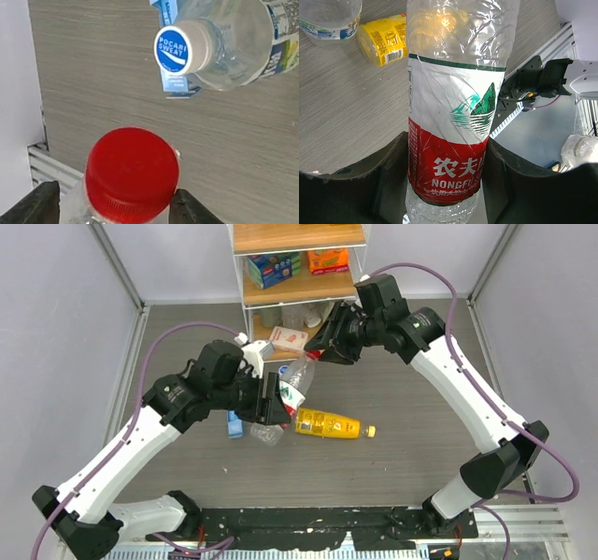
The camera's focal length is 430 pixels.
**Question:** Tell me whether point (x=105, y=64) is closer to the camera than the blue label @ (x=279, y=58).
**Answer:** no

**Question:** Point (x=144, y=194) closer than 0.06 m to the lens?
**Answer:** no

**Question:** How far does the camera sit from point (x=170, y=155) (metres)?
**Answer:** 0.146 m

